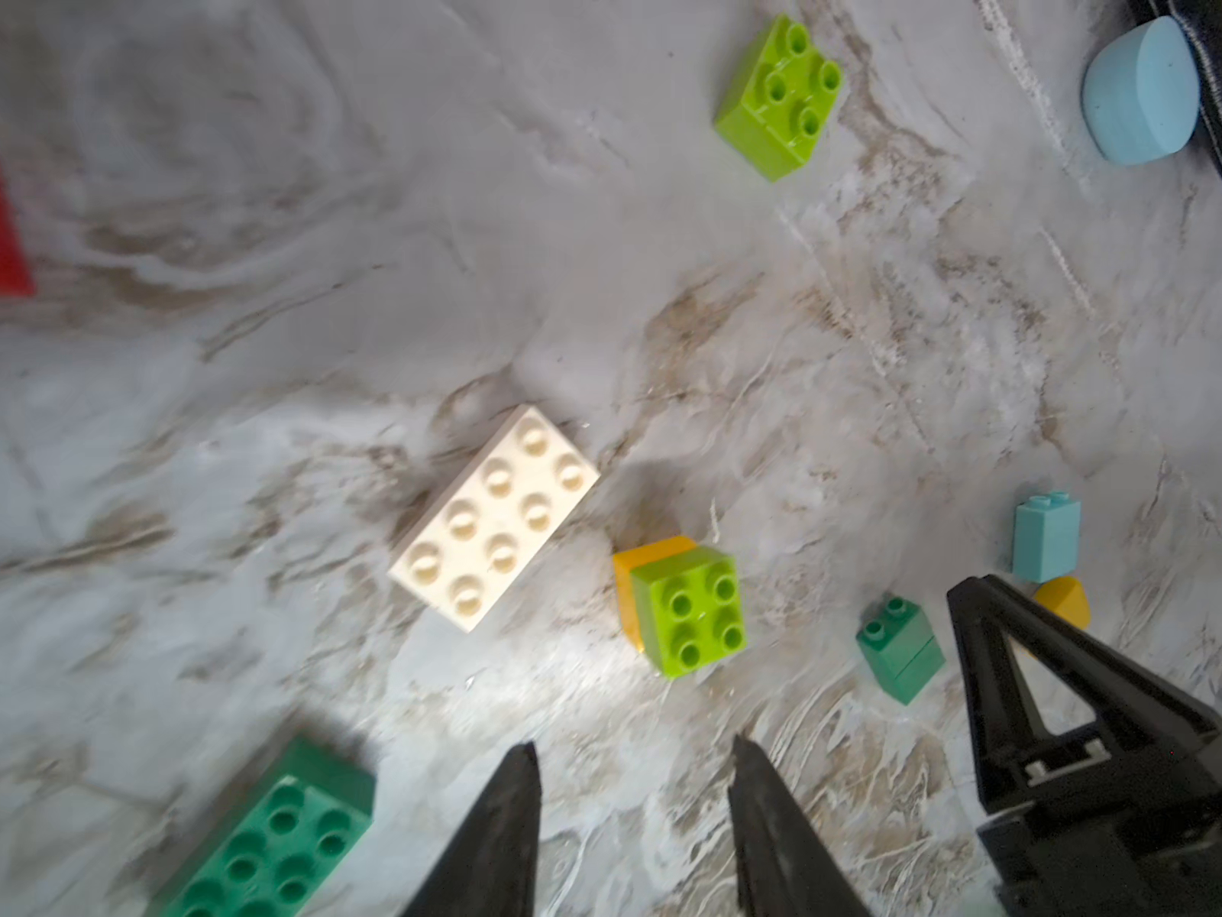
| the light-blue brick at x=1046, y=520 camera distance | 277 mm |
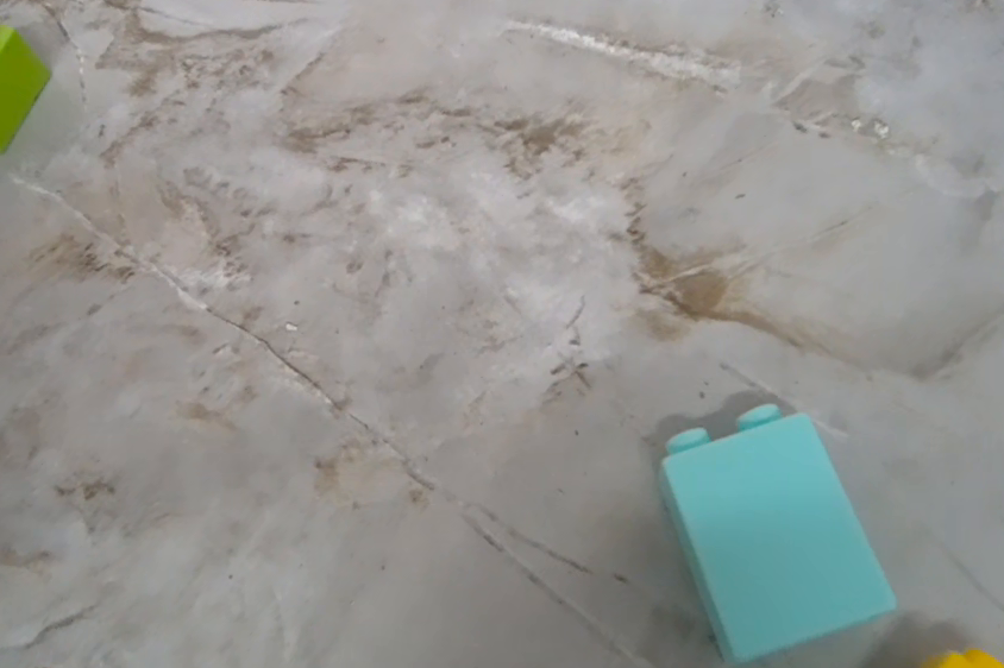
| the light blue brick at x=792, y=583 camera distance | 153 mm |
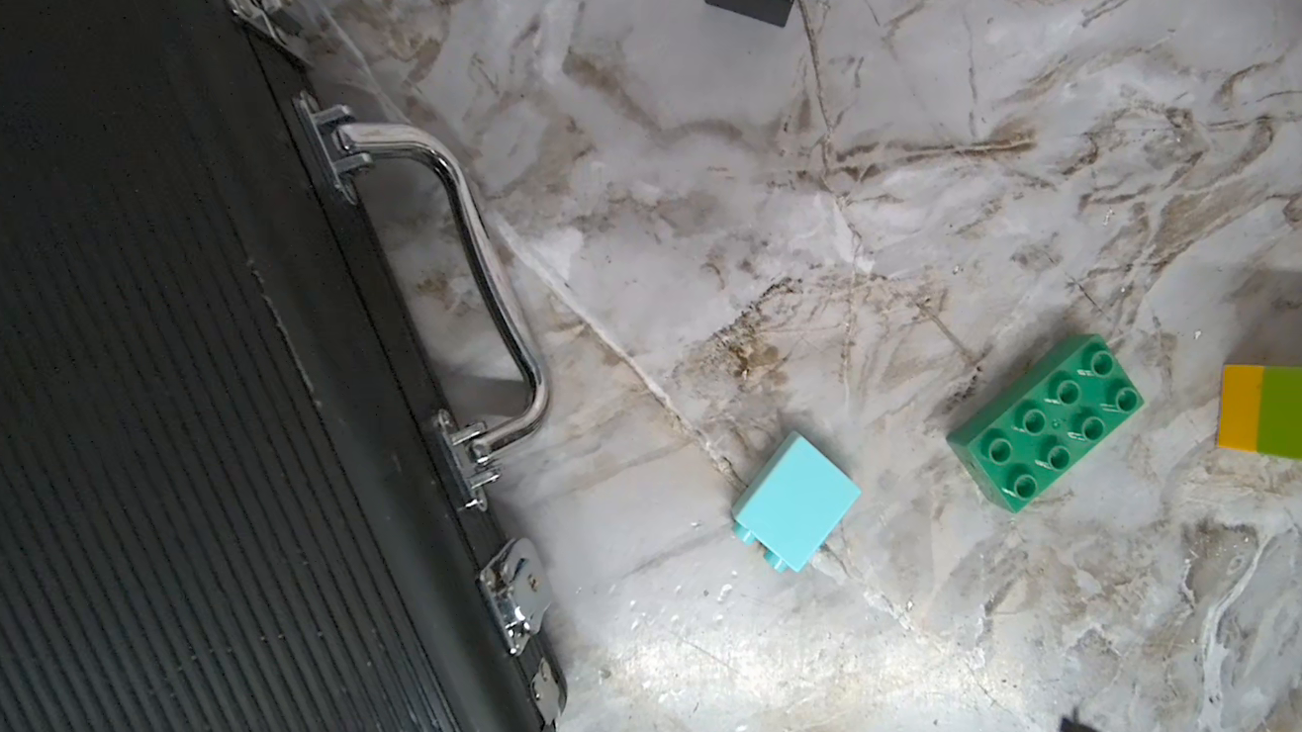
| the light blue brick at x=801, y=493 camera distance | 249 mm |
